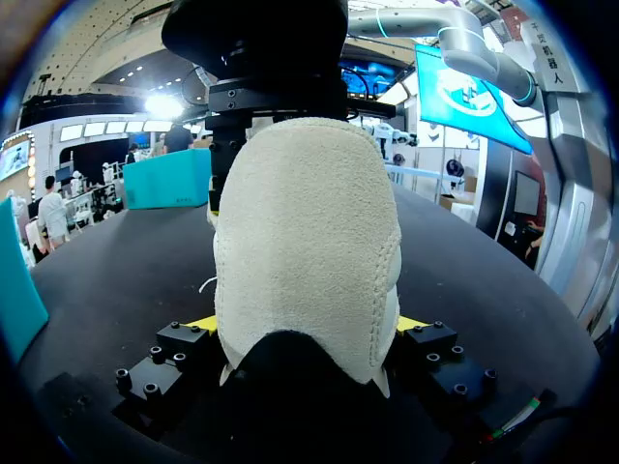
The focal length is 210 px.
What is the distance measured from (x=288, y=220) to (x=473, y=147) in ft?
11.954

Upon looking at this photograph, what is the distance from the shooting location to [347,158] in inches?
2.60

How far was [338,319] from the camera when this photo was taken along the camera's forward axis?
0.210ft

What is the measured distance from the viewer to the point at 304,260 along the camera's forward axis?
66mm

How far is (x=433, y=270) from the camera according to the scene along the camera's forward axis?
0.665ft

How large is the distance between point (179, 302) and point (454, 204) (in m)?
2.076

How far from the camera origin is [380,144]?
2761mm

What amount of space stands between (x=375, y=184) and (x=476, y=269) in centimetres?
24.3

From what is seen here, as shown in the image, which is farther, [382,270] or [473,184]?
[473,184]

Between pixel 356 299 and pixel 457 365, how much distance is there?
0.053 meters

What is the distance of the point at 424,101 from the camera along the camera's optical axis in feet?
3.244

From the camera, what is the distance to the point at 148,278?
0.557ft

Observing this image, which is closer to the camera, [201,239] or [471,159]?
[201,239]

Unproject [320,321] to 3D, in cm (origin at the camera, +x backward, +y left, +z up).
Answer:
(-6.4, -0.4, -2.8)

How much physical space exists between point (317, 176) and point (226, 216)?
1.44 inches

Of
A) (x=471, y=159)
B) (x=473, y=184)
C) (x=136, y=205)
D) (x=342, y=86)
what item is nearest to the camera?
(x=342, y=86)

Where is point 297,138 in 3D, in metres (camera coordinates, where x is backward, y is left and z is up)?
(-0.067, 0.004, 0.035)

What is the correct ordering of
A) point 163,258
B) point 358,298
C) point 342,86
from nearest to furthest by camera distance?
point 358,298, point 342,86, point 163,258

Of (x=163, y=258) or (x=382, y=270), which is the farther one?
(x=163, y=258)

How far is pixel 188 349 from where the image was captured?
0.210ft

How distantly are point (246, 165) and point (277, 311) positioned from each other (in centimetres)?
5.3

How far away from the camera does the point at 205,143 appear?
5.940ft

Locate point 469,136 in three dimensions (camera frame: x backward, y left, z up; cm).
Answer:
(-222.1, -260.9, 161.6)
